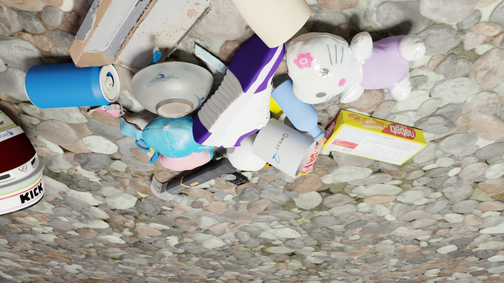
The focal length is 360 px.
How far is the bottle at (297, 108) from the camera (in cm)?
66.3
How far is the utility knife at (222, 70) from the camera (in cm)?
67.3
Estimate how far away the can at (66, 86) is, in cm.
65.4
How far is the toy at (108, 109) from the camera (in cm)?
72.2
